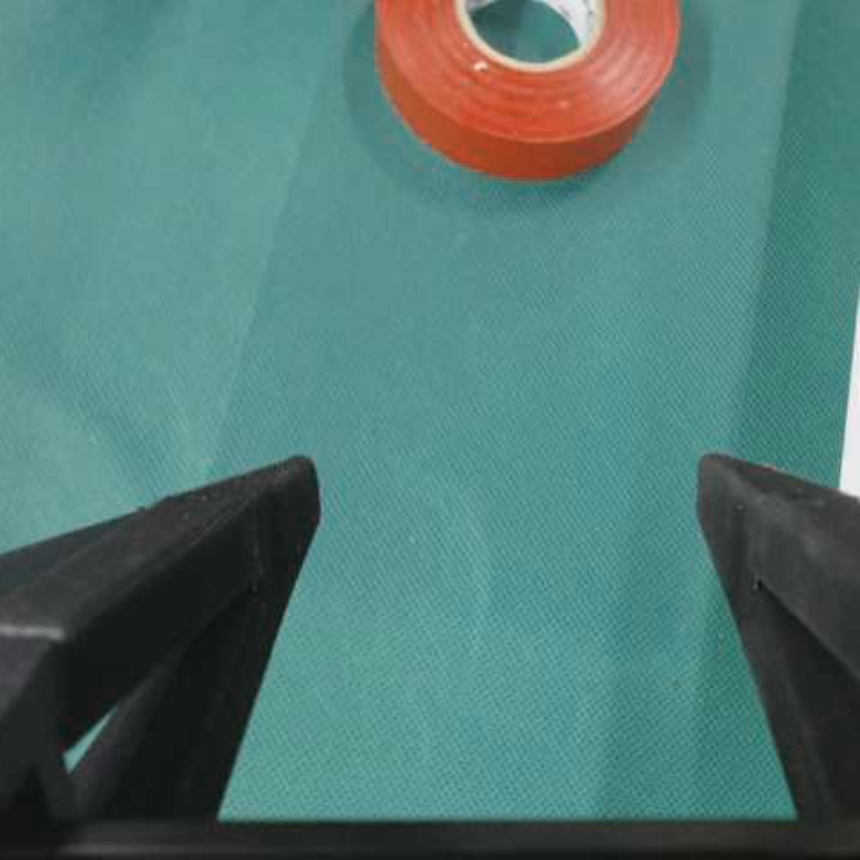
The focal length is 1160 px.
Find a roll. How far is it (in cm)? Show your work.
Location: (507, 117)
Edge pixels: (386, 89), (658, 89)
Apparent size = 658 - 386 = 272 px
Real size ≈ 6.6 cm
Distance from the camera = focal length × real size / apparent size = 1160 × 6.6 / 272 = 28.1 cm
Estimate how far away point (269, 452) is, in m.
0.26
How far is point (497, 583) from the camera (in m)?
0.26
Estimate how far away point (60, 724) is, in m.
0.09
